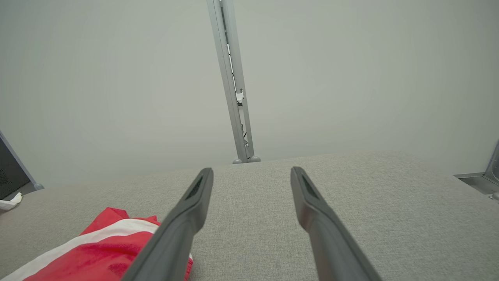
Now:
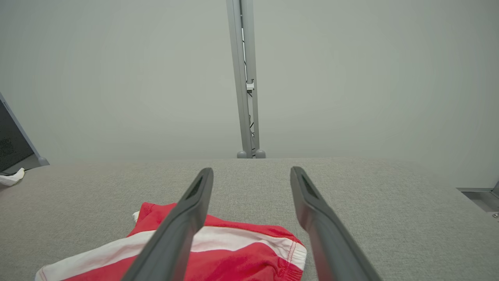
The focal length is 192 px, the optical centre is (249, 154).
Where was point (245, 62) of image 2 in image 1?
[232, 73]
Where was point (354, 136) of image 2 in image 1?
[344, 135]
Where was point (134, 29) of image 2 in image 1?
[124, 51]
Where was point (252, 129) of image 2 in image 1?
[245, 139]
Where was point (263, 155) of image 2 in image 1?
[258, 160]
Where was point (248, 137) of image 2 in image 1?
[243, 146]
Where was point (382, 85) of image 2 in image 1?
[364, 84]
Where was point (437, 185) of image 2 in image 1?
[426, 169]
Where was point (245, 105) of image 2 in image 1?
[236, 114]
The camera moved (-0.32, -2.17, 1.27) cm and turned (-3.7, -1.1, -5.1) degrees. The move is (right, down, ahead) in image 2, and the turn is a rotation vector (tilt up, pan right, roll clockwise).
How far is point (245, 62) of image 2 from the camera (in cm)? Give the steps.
In image 1: (232, 73)
Lens distortion: small
Without the rotation = (232, 73) rotated by (3.7, 1.1, 5.1) degrees = (243, 57)
Parallax in y = 57 - 62 = -5 px, too small to triangulate
Depth by eye ≈ 61.8 cm
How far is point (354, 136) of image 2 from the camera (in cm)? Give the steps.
In image 1: (344, 135)
Lens distortion: small
Without the rotation = (344, 135) rotated by (3.7, 1.1, 5.1) degrees = (351, 131)
Parallax in y = 131 - 136 = -5 px, too small to triangulate
Depth by eye ≈ 68.8 cm
